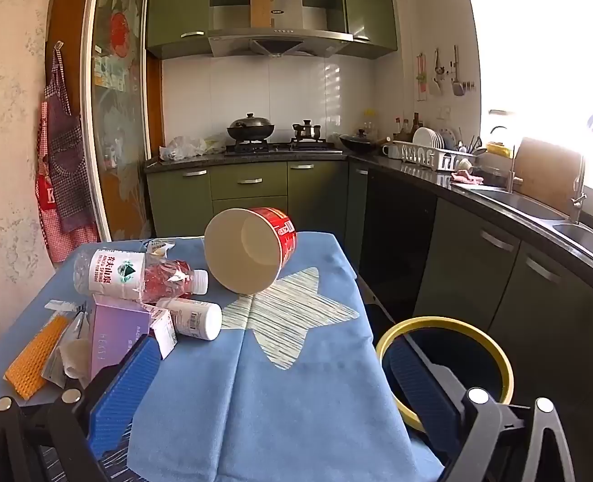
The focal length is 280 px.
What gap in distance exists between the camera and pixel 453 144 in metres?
1.389

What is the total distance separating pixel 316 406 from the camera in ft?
0.806

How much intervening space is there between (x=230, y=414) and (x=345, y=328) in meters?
0.191

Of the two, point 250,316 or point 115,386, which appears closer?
point 115,386

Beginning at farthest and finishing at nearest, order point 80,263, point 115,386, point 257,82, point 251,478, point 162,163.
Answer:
point 257,82 > point 162,163 > point 80,263 > point 251,478 > point 115,386

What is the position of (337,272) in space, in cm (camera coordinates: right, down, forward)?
(7.4, 5.5, 49.4)

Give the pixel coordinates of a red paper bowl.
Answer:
[252,249]

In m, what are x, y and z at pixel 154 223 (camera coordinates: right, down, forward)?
(-0.900, -0.122, 1.615)

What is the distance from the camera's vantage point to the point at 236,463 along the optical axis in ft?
0.595

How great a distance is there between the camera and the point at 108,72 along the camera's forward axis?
91.9cm

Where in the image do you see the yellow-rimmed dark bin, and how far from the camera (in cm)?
(499,362), 34.6 cm

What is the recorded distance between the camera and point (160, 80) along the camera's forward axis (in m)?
1.705

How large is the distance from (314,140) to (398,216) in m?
0.933

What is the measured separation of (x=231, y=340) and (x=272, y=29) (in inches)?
71.58

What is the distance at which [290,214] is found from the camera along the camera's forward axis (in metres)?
1.788

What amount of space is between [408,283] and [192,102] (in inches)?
75.23

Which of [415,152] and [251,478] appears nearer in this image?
[251,478]

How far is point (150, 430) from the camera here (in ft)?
0.653

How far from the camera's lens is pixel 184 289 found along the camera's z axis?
0.331 m
